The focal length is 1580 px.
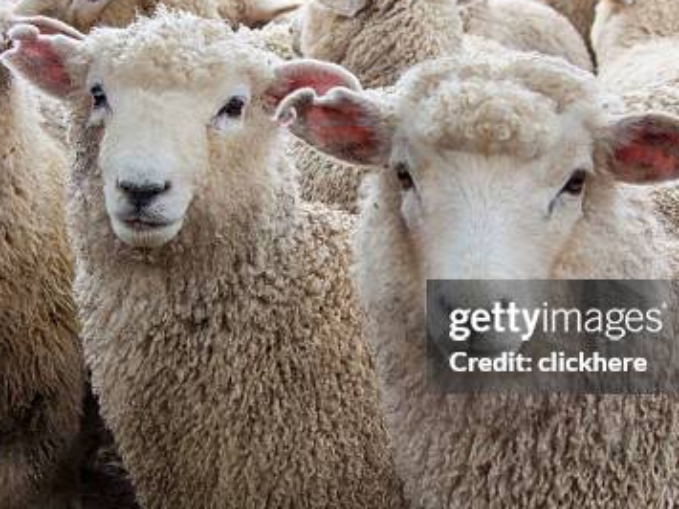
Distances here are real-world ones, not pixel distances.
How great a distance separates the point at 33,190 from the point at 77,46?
2.40 ft

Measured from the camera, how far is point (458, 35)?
4.83 m

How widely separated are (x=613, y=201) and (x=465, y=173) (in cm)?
30

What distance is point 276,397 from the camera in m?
3.33

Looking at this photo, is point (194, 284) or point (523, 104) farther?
point (194, 284)

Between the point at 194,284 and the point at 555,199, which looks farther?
the point at 194,284

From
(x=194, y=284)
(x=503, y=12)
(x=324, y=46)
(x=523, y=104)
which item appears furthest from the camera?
(x=503, y=12)

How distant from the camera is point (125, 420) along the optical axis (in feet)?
11.2

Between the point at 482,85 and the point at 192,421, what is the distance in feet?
3.53

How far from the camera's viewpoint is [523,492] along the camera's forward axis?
2714mm

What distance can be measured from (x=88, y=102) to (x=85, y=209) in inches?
9.1

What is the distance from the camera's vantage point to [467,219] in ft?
8.36

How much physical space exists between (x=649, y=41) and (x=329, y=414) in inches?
147

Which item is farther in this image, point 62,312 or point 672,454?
point 62,312

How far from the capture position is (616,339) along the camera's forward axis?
8.99 feet

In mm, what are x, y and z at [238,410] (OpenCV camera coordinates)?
(-213, 327, 3317)

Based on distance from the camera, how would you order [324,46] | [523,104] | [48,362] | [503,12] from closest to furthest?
[523,104] < [48,362] < [324,46] < [503,12]

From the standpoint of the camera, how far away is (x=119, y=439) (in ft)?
11.4

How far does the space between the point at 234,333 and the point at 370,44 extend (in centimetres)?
165

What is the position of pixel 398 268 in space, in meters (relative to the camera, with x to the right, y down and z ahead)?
(0.10, 0.03, 2.79)

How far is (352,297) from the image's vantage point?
3.47m

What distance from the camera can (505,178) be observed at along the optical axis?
102 inches

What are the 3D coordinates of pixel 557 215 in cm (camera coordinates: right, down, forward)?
(36, -7, 263)
